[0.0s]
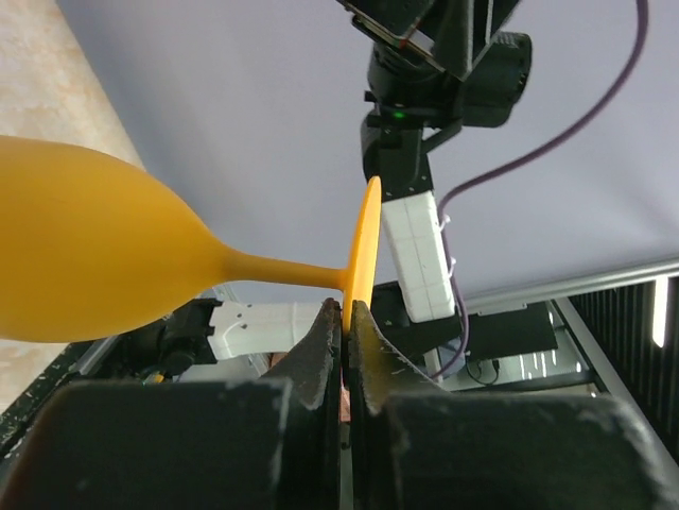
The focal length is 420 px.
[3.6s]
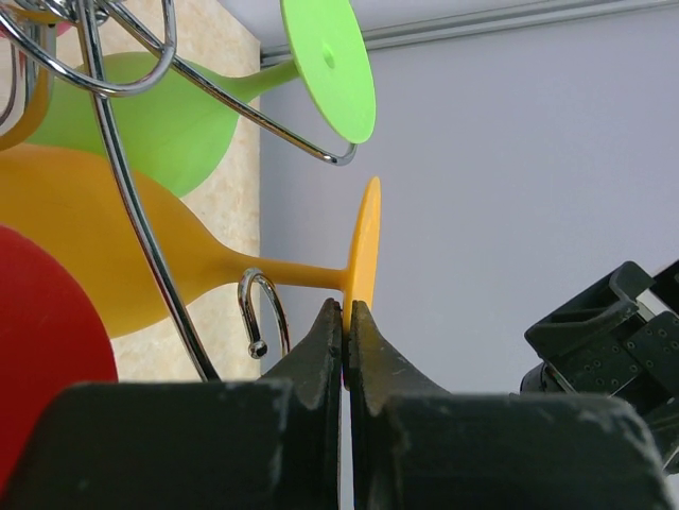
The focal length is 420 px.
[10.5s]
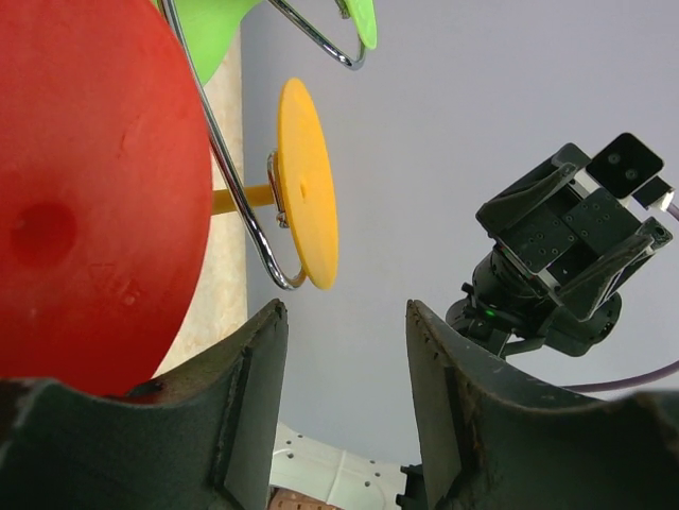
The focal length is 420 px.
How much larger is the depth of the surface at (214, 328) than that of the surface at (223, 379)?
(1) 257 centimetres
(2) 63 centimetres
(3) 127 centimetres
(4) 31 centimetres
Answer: (2) 63 centimetres
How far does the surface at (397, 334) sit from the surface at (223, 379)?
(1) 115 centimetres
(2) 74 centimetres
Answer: (2) 74 centimetres
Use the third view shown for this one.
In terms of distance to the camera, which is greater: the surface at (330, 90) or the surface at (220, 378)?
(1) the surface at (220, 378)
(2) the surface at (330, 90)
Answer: (2) the surface at (330, 90)
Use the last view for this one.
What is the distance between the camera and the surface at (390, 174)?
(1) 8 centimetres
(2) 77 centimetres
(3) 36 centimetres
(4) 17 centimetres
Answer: (2) 77 centimetres
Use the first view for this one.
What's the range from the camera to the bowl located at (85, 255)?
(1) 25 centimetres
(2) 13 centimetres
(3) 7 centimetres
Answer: (2) 13 centimetres
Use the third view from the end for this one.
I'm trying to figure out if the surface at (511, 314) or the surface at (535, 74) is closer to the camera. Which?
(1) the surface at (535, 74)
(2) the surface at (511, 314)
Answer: (1) the surface at (535, 74)
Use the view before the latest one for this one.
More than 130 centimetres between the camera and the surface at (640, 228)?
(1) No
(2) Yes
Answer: (1) No
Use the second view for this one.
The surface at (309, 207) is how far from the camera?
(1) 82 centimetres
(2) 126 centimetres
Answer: (1) 82 centimetres
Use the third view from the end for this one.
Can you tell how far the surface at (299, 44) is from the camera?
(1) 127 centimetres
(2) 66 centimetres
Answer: (2) 66 centimetres
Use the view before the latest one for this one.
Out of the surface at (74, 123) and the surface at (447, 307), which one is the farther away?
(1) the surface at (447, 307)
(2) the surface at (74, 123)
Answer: (1) the surface at (447, 307)
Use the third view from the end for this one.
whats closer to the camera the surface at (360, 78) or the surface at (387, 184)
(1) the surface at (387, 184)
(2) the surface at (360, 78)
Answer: (1) the surface at (387, 184)
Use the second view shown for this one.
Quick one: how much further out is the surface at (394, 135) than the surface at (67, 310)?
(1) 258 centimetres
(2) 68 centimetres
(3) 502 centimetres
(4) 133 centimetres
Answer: (2) 68 centimetres
